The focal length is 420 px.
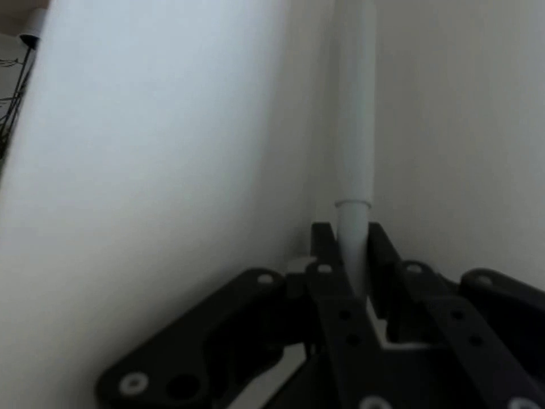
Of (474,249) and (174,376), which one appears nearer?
(174,376)

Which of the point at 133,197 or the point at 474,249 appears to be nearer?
the point at 133,197

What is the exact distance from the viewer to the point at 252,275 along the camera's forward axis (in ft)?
0.396

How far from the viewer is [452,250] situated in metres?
0.180

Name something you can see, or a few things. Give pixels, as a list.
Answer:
- slim white wand (356, 113)

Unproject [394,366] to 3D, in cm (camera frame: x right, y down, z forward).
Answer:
(2.5, 3.4, 8.7)

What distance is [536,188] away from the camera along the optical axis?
18.0 centimetres

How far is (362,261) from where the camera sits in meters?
0.152

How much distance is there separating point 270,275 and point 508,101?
0.485 feet

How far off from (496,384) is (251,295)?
5.9 centimetres

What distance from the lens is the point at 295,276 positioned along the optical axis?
132 mm

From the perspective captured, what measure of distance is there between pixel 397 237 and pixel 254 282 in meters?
0.092

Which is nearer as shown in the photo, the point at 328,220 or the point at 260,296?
the point at 260,296

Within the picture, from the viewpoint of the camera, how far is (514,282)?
0.120m

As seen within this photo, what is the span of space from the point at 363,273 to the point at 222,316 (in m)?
0.066

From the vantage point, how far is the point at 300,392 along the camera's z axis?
83 millimetres

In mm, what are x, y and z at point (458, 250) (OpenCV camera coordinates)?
(80, 20, 179)

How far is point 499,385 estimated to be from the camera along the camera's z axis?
7.4 centimetres
